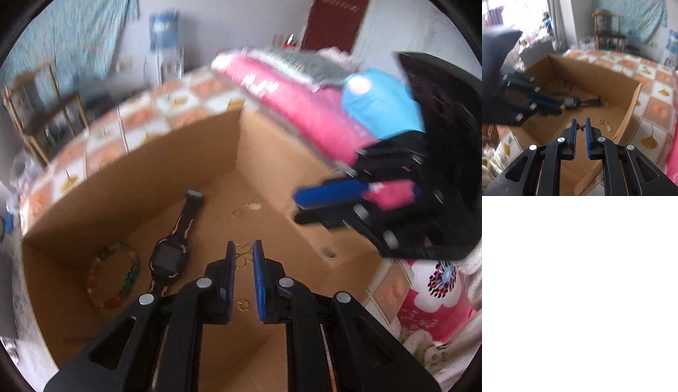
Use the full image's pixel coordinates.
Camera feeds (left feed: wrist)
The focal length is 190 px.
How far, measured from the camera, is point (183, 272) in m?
0.195

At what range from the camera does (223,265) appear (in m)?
0.093

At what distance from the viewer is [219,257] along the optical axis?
0.215 metres

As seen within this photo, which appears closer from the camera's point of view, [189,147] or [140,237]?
[189,147]

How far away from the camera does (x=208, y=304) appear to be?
69 mm

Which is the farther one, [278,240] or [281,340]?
[278,240]

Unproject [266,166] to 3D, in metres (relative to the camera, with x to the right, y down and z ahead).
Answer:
(0.032, -0.045, 0.231)

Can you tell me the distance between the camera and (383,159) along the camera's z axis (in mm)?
116

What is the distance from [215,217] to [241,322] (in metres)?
0.135

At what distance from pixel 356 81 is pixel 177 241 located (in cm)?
55.1

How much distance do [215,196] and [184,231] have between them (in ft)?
0.222

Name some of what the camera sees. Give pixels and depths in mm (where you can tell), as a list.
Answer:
- open cardboard box (169, 169): 183 mm
- multicoloured bead bracelet (113, 279)
- black watch (170, 261): 191 mm
- thin gold wire earring (243, 256)

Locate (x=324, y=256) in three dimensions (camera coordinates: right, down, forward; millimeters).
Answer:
(115, 74, 227)

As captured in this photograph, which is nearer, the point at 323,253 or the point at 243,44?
the point at 323,253

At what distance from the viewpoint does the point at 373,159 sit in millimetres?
124

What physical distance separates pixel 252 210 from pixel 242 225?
26 mm

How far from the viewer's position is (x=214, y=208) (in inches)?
9.72

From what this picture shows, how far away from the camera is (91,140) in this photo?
301mm
